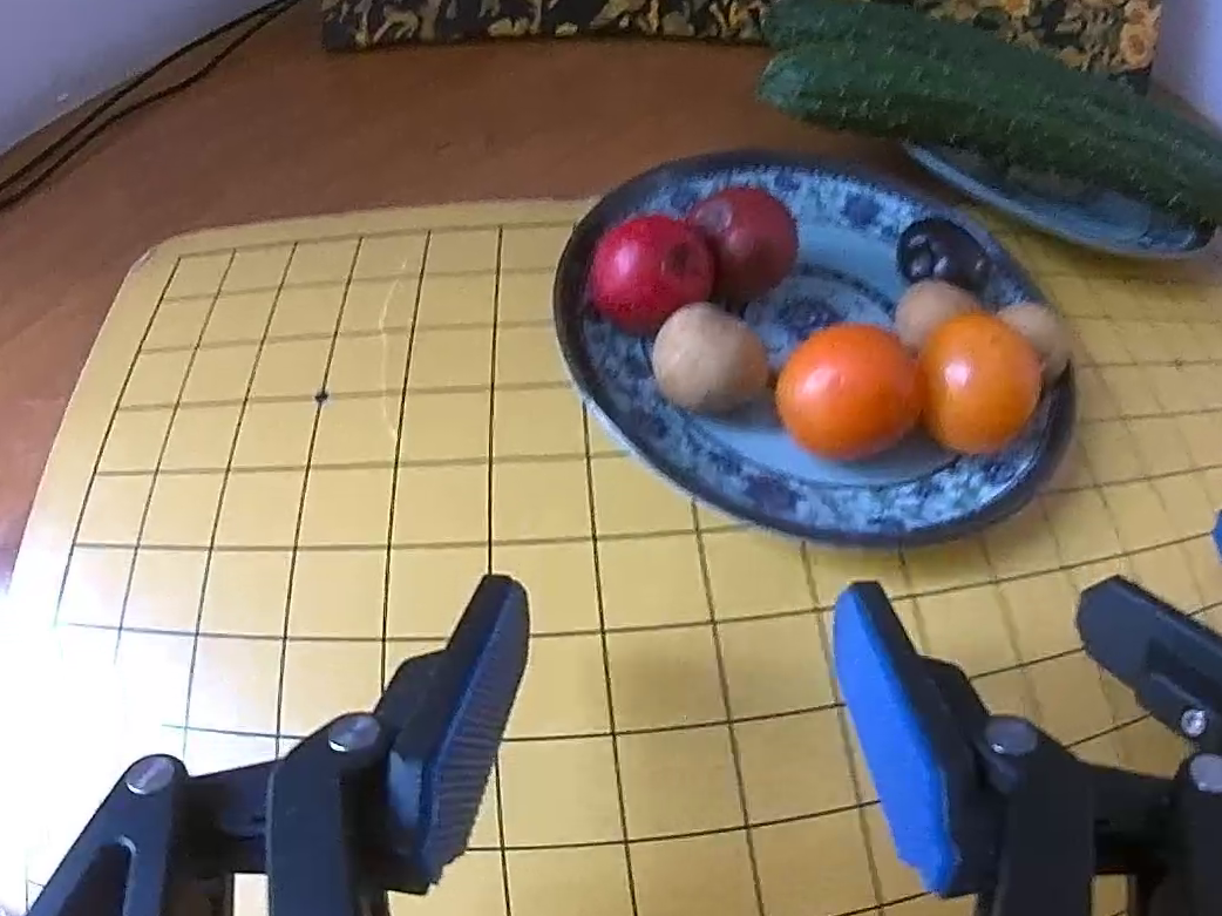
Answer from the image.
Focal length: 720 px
Query: Which way does the blue-patterned plate seen at 1054,198 need to move, left or right, to be horizontally centred in the photo?
Result: left
Query: On screen, must the yellow grid board seen at 318,426 move down or up to reach the blue-patterned plate seen at 1054,198?
Result: up
Query: So in this shot, is the blue-patterned plate seen at 1054,198 right or left of the yellow grid board seen at 318,426?
Result: right
Query: I need the blue-patterned plate seen at 1054,198 at the deep-orange fruit seen at 846,384. Do I move it left or right in the picture?
Result: left
Query: Based on the photo, is the deep-orange fruit seen at 846,384 too wide to grip with fingers that open to 7.8 centimetres? Answer yes or no.
Result: no
Query: Picture-wise, does getting the blue-patterned plate seen at 1054,198 to the deep-orange fruit seen at 846,384 require moving it down or up?
Result: down
